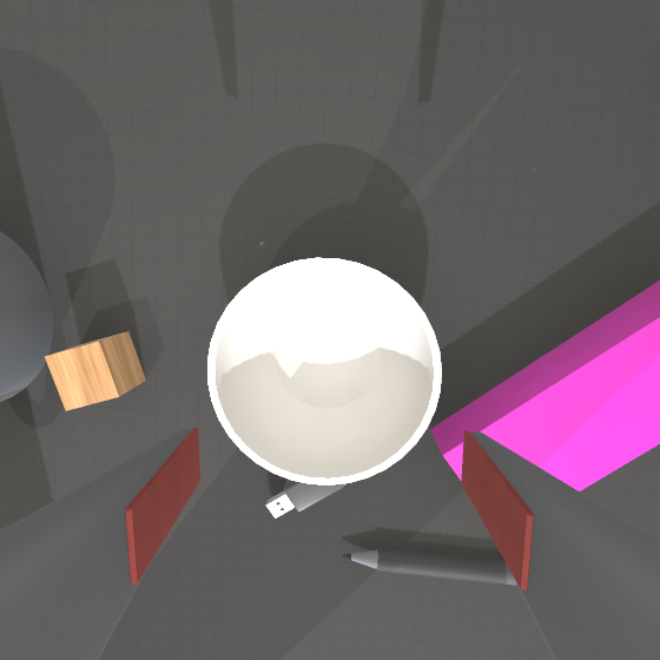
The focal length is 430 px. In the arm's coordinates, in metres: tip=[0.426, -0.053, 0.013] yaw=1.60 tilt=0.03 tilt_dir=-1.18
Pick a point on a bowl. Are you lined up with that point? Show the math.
Bowl: pixel (324, 371)
Where the gripper would land: (337, 372)
Gap right in the picture ≈ -0.006 m
Gap up in the picture ≈ 0.001 m
Picture right, in the arm's axes = (cos(yaw), sin(yaw)) = (cos(1.60), sin(1.60)) = (-0.029, 1.000)
Picture up, in the arm's axes = (-sin(yaw), cos(yaw)) = (-1.000, -0.029)
Move = gap right · picture right + gap up · picture up = -0.006 · (-0.029, 1.000) + 0.001 · (-1.000, -0.029) = (-0.001, -0.006) m
Goal = tip + move = (0.426, -0.053) + (-0.001, -0.006) = (0.425, -0.059) m
Distance to move = √((-0.001)² + (-0.006)²) = 0.006 m
Lined up (within 0.02 m)? 0.006 < 0.02, so yes
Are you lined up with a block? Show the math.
Block: pixel (576, 400)
Where the gripper would land: (337, 372)
Gap right in the picture ≈ 0.095 m
Gap up in the picture ≈ -0.003 m
Picture right, in the arm's axes = (cos(yaw), sin(yaw)) = (cos(1.60), sin(1.60)) = (-0.029, 1.000)
Picture up, in the arm's axes = (-sin(yaw), cos(yaw)) = (-1.000, -0.029)
Move = gap right · picture right + gap up · picture up = 0.095 · (-0.029, 1.000) + (-0.003) · (-1.000, -0.029) = (0.000, 0.095) m
Goal = tip + move = (0.426, -0.053) + (0.000, 0.095) = (0.426, 0.042) m
Distance to move = √(0.000² + 0.095²) = 0.095 m
Lined up (within 0.02 m)? 0.095 ≥ 0.02, so no
